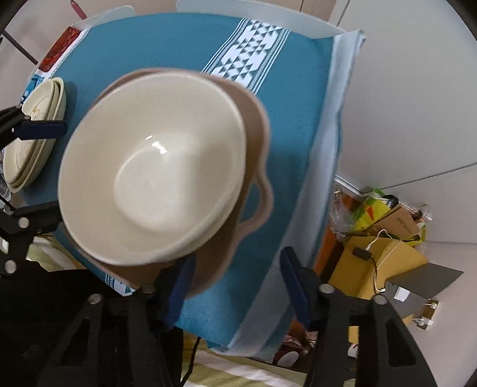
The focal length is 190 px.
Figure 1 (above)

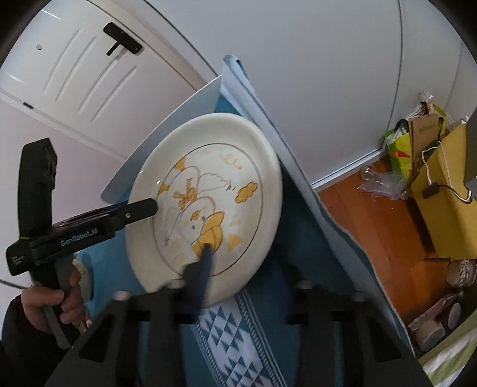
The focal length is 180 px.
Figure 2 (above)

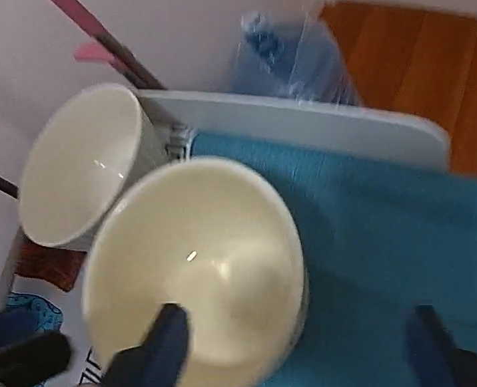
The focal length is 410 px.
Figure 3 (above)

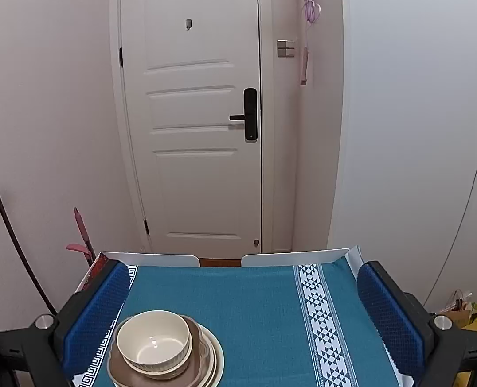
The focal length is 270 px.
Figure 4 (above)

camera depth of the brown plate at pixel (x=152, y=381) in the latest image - 35 cm
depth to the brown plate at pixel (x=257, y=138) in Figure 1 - 11 cm
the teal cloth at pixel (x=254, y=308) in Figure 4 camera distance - 54 cm
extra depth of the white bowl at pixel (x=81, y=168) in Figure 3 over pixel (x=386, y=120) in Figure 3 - 10 cm
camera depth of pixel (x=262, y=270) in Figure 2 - 13 cm
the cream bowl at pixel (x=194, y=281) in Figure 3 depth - 22 cm
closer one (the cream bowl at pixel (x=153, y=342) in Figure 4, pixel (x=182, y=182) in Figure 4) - the cream bowl at pixel (x=153, y=342) in Figure 4
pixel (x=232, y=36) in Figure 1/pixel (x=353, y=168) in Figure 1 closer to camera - pixel (x=232, y=36) in Figure 1
